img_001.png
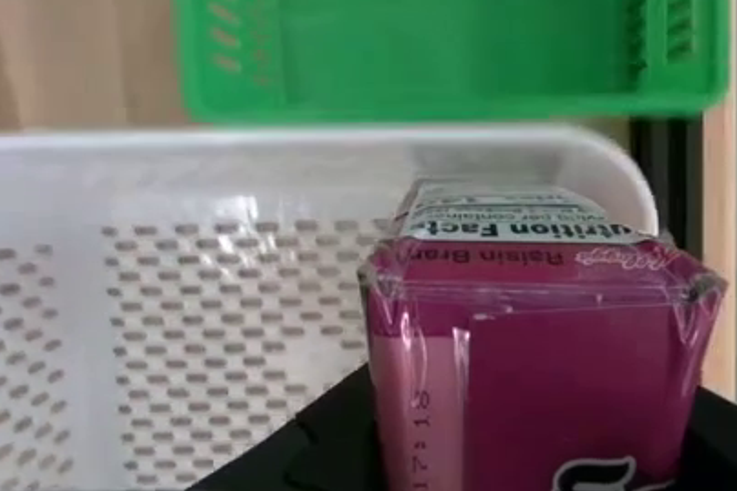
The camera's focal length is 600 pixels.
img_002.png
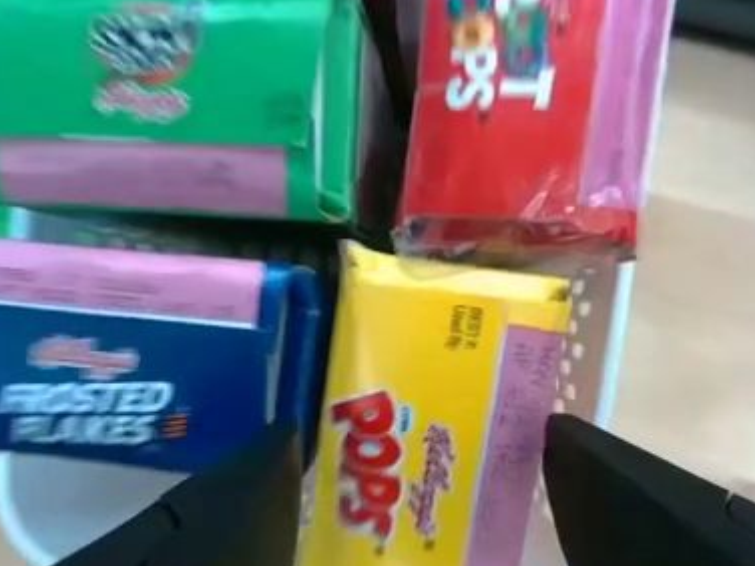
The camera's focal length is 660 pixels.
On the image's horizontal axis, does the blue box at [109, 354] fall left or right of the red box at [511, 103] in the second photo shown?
left
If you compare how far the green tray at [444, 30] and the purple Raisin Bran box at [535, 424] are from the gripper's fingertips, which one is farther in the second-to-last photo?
green tray
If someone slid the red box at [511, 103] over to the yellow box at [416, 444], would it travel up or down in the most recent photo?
down
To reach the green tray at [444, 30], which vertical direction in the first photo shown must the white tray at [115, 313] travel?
up
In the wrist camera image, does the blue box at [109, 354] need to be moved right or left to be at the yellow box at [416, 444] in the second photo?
right
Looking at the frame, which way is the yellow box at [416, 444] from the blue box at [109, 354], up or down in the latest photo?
down
